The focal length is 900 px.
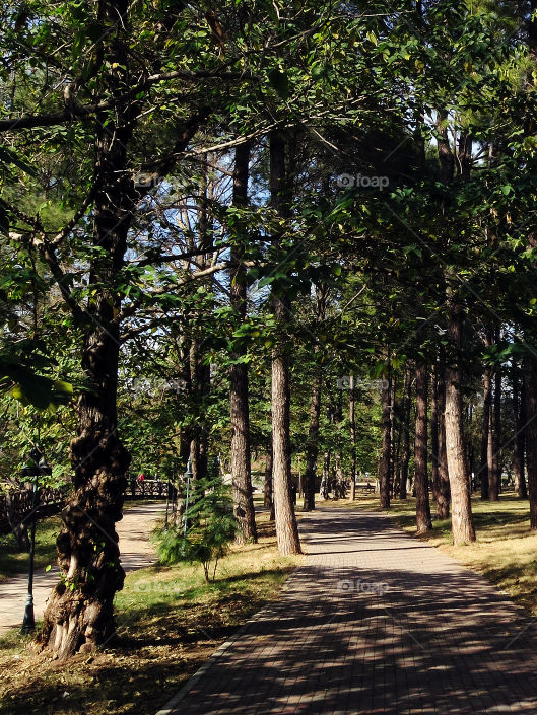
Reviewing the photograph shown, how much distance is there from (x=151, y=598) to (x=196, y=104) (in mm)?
9244

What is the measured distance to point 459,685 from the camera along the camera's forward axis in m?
9.16

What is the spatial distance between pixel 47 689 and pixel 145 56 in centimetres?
657

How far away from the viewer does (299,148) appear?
19915 mm

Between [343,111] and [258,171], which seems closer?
[343,111]

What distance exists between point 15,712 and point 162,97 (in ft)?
20.9

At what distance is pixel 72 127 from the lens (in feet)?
32.2

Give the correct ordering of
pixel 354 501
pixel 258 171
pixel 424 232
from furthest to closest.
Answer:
pixel 354 501
pixel 258 171
pixel 424 232

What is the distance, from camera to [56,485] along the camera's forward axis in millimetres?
16051

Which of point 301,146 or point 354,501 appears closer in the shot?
point 301,146

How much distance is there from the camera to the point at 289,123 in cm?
955

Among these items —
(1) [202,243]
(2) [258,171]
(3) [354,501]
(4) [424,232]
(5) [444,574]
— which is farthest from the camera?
(3) [354,501]

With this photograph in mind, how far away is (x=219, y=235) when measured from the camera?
10.2 m

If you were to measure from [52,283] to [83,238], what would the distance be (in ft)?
4.50

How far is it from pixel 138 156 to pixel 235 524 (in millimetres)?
6307

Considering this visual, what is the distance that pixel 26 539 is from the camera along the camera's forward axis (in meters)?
27.1

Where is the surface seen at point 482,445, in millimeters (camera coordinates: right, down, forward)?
(12578, 5180, 52363)

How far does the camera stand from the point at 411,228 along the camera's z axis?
842 centimetres

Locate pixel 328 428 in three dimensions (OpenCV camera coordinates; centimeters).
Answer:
(250, 292, 3734)

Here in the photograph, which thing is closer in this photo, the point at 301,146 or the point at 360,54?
the point at 360,54

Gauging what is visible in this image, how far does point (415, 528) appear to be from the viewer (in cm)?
2936

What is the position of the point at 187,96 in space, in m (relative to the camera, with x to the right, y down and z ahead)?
(-0.86, -2.77, 9.59)

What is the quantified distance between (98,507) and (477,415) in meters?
52.9
